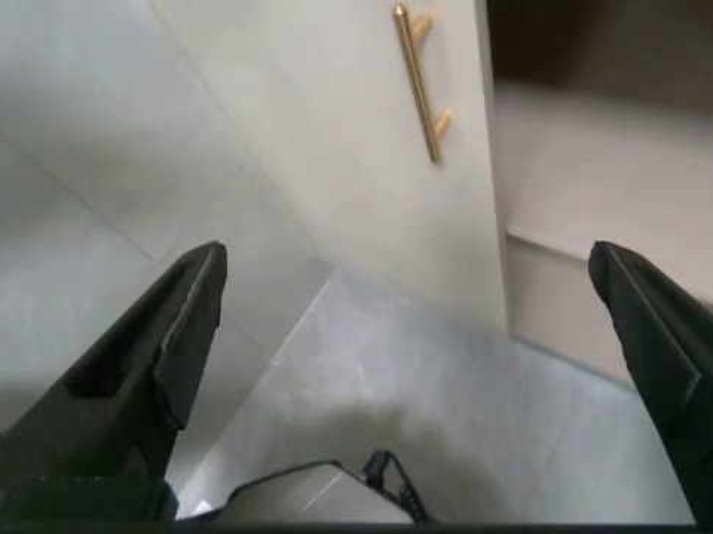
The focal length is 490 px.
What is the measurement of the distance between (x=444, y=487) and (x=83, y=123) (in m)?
0.78

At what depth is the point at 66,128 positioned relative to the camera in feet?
1.53

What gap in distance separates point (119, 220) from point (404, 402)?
0.62 m

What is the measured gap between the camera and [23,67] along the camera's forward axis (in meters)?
0.42

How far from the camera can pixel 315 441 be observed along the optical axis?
0.97 meters

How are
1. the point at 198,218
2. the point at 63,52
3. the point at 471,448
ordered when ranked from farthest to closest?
1. the point at 471,448
2. the point at 198,218
3. the point at 63,52

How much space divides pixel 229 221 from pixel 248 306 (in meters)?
0.33

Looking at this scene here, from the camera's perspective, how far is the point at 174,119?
534 millimetres

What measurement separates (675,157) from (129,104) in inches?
22.89

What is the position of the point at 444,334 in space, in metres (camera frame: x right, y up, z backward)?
(0.177, -0.136, -0.970)

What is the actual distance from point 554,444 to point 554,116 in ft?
1.85

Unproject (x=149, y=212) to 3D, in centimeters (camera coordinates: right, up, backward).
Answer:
(-23.6, 6.2, -56.0)

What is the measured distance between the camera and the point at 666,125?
1.756 feet

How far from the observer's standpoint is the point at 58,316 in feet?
1.78

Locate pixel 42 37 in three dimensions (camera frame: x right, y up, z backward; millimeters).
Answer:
(-272, 199, -427)

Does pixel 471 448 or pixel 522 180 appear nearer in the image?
pixel 522 180

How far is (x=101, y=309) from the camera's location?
22.53 inches

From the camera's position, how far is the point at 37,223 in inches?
19.13

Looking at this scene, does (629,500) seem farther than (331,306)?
No

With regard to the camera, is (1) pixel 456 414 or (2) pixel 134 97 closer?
(2) pixel 134 97

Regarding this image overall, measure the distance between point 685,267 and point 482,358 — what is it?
509 millimetres

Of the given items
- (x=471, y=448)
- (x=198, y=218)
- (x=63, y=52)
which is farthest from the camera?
(x=471, y=448)

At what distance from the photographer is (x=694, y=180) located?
50.0 centimetres
